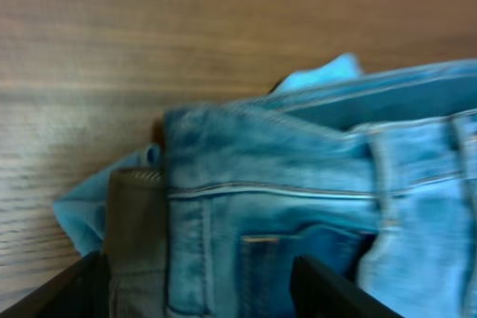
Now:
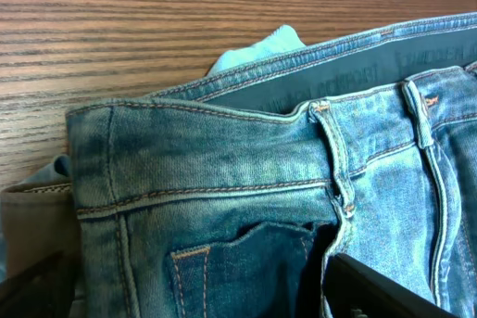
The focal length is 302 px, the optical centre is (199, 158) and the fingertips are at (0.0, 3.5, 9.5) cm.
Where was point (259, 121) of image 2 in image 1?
[321, 136]
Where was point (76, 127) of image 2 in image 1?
[175, 123]
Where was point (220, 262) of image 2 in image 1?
[281, 252]
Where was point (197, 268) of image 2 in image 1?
[262, 253]
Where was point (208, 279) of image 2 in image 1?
[270, 265]
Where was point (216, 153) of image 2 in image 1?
[284, 158]
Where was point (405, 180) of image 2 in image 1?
[445, 208]
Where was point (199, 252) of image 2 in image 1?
[264, 240]
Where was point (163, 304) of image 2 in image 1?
[231, 278]
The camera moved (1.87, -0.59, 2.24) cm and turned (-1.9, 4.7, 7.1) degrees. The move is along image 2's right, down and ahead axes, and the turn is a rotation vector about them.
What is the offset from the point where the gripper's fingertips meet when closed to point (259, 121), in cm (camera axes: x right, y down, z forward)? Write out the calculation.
Same point in image 1: (321, 136)
Lens distortion: small
Without the rotation = (321, 136) rotated by (1.9, -4.7, -7.1) degrees = (289, 114)
Parallax in x = 289 - 259 = 30 px
Pixels from centre = 289 - 199 = 90 px
Depth = (focal length * move right - pixels from centre * move ahead) / parallax = (302 * 1.87 - 90 * 2.24) / 30 = (564.74 - 201.6) / 30 = 363.14 / 30 = 12.1 cm
Right of the camera = (x - centre x) * depth / focal length = (259 - 199) * 12.1 / 302 = 2.4 cm
Down from the camera = (y - centre y) * depth / focal length = (121 - 158) * 12.1 / 302 = -1.5 cm
Offset = (right, down, depth) - fingertips = (2.4, -1.5, 12.1) - (0.0, 3.5, 9.5) = (2.4, -5.0, 2.6) cm
Would closing now pinch that exact spot? no
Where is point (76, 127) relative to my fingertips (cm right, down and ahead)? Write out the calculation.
Same point in image 1: (175, 123)
Lens distortion: small
Without the rotation = (175, 123) rotated by (1.9, -4.7, -7.1) degrees = (145, 117)
Parallax in x = 145 - 76 = 69 px
Pixels from centre = 145 - 199 = -54 px
Depth = (focal length * move right - pixels from centre * move ahead) / parallax = (302 * 1.87 - (-54) * 2.24) / 69 = (564.74 - (-120.96)) / 69 = 685.7 / 69 = 9.9 cm
Right of the camera = (x - centre x) * depth / focal length = (76 - 199) * 9.9 / 302 = -4.0 cm
Down from the camera = (y - centre y) * depth / focal length = (127 - 158) * 9.9 / 302 = -1.0 cm
Offset = (right, down, depth) - fingertips = (-4.0, -1.0, 9.9) - (0.0, 3.5, 9.5) = (-4.0, -4.5, 0.4) cm
Would closing now pinch that exact spot? no
